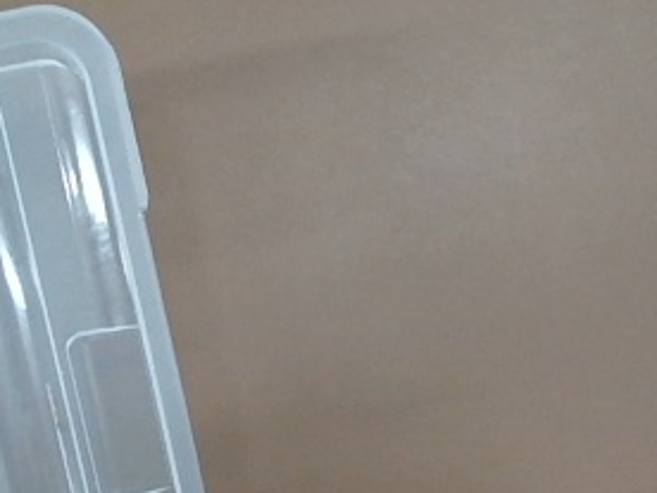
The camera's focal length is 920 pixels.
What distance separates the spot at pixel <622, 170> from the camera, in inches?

24.4 in

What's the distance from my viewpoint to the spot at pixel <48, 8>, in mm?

446 mm

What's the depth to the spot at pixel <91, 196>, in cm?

46.4 cm

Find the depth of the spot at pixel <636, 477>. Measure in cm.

61.8 cm

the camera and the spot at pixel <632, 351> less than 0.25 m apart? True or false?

false

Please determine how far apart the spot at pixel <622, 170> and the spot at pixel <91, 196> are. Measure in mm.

352 mm

